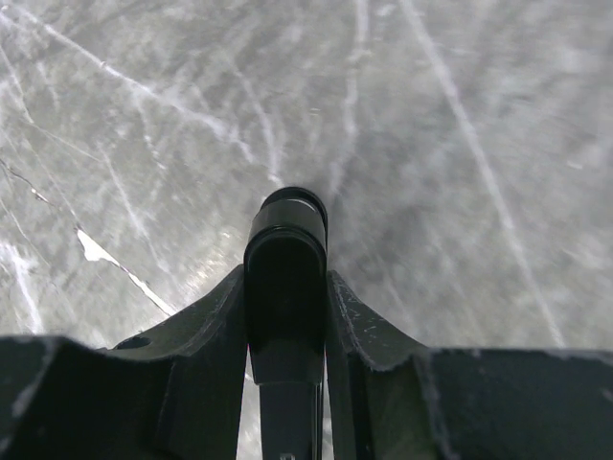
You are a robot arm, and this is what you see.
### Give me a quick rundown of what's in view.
A long, narrow black object with a rounded end sits in the middle, between two dark gripper fingers coming in from the bottom corners. Behind it is a grey, marble-look surface with pale veins and soft reflections. Nothing else is lying around.

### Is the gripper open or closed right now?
It looks mostly closed, with the fingertips right up against the sides of the item between them, but I can't tell if it's actually gripping.

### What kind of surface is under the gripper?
A grey, slightly shiny marble-look surface with white veins; can't tell if it's a floor or a countertop.

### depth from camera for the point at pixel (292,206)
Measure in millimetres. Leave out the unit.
143

